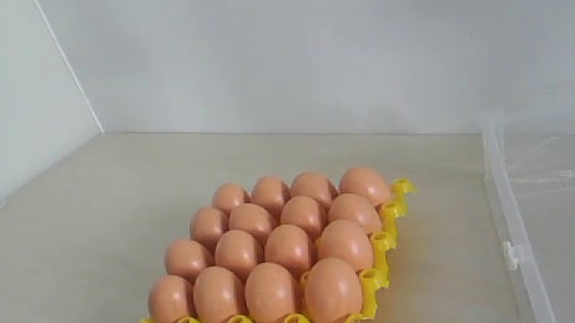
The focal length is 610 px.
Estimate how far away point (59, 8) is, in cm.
95.3
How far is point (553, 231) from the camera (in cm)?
52.2
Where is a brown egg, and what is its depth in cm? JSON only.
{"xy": [333, 292], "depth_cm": 45.0}
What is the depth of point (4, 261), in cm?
81.0
